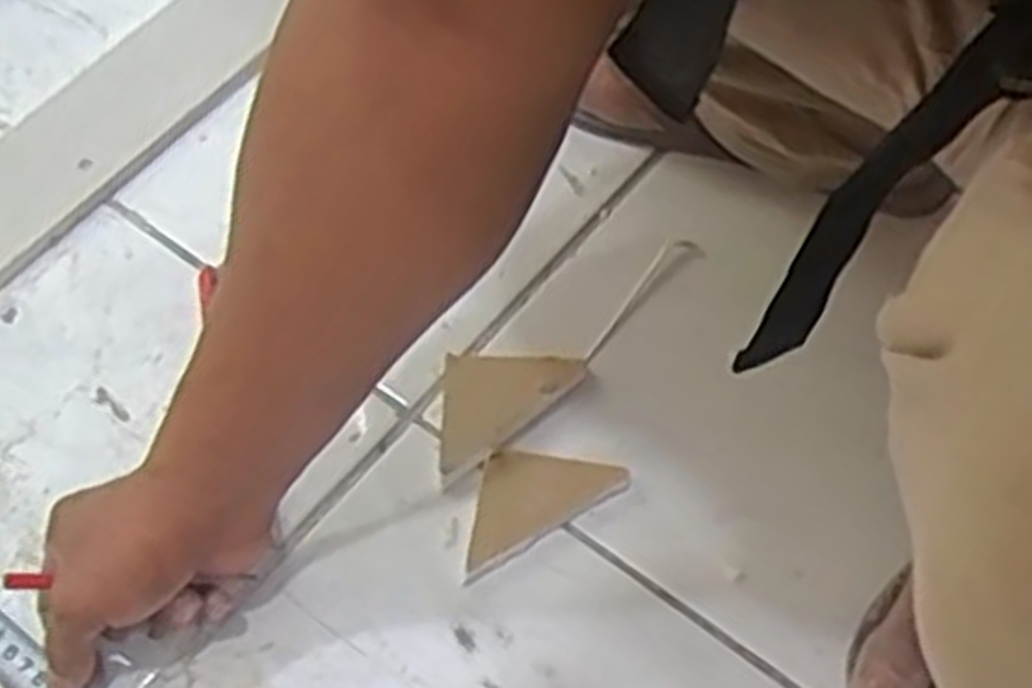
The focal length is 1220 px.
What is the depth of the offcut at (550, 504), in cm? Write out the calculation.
Edge pixels: (464, 572), (627, 472)
True span ≈ 9.4 cm
Apparent span = √((627 − 464)² + (572 − 472)²) = 191 px
Distance from the camera = focal length × true span / apparent span = 1220 × 9.4 / 191 = 60.0 cm
